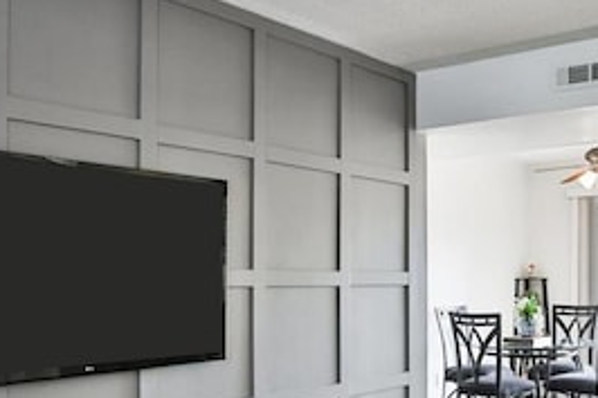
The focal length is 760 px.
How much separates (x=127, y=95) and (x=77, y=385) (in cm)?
124

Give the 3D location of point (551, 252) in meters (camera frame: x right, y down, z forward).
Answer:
(2.94, 0.62, 8.54)

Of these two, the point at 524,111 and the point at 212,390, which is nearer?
the point at 212,390

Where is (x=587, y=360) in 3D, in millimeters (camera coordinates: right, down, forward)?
(3171, 1771, 7905)

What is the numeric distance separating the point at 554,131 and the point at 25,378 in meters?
3.32

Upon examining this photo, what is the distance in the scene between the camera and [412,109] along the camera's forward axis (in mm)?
4912

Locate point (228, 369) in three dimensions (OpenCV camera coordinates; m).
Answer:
(-0.33, 0.83, 3.74)

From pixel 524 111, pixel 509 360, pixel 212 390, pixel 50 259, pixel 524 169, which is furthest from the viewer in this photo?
pixel 524 169

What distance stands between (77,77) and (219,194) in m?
0.77

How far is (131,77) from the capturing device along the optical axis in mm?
3521

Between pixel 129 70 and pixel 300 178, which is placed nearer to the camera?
pixel 129 70

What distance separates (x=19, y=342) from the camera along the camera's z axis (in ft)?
9.70

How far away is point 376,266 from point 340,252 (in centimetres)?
35

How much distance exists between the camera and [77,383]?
3.19 meters

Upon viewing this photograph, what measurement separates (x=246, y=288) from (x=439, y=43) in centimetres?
182

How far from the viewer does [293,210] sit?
4.14m

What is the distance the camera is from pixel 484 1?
12.4 ft

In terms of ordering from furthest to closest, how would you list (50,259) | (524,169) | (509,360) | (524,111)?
(524,169) → (509,360) → (524,111) → (50,259)

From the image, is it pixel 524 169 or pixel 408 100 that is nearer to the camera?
pixel 408 100

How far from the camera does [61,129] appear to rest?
326 cm

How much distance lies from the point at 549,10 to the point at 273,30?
4.67 ft

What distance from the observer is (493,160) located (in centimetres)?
814

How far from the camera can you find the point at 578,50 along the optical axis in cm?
413
